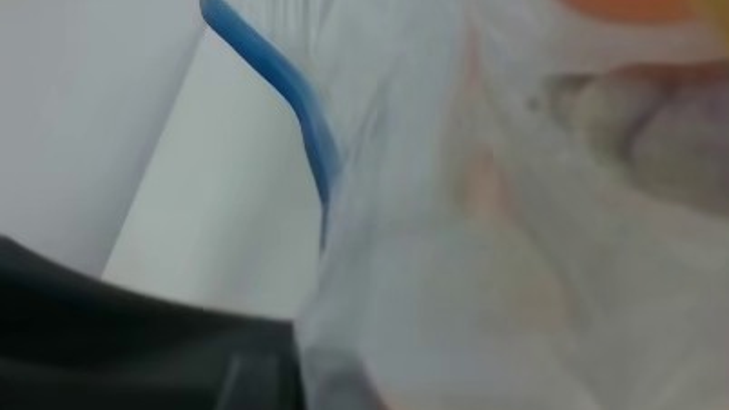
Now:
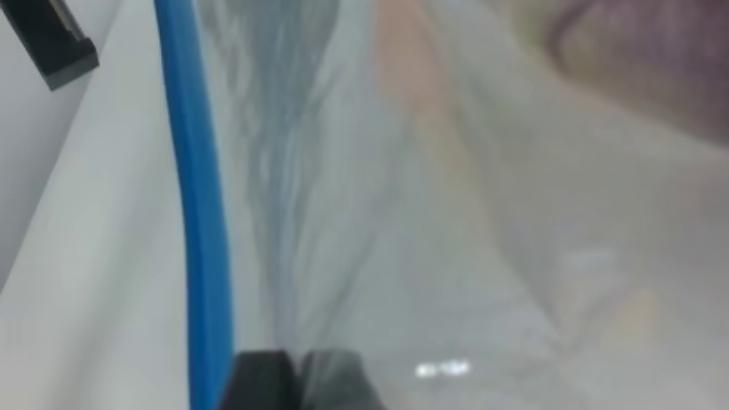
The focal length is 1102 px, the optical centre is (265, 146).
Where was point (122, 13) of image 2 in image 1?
[202, 53]
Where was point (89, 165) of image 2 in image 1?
[169, 209]
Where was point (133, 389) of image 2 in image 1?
out of view
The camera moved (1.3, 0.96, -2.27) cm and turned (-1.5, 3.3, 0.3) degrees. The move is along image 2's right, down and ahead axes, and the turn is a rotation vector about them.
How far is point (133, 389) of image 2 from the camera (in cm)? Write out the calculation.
Same point in image 1: out of view, so can't triangulate
Depth ≈ 52.2 cm
